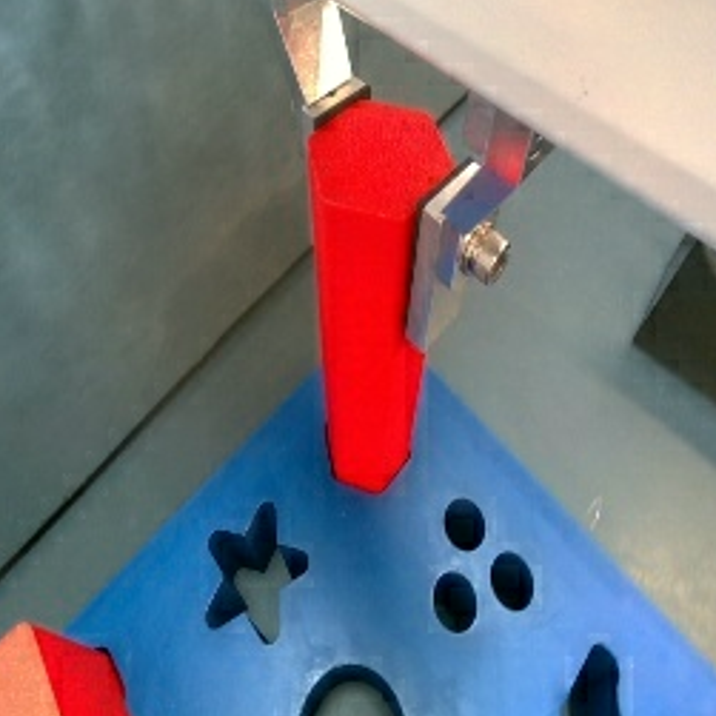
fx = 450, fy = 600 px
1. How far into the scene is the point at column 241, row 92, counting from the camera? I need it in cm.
About 30.3 centimetres
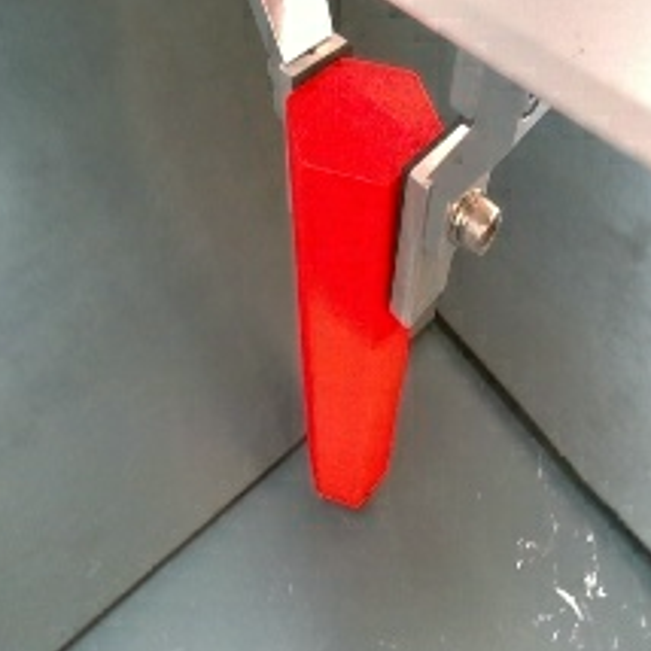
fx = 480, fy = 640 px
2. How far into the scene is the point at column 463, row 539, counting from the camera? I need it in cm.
About 24.1 centimetres
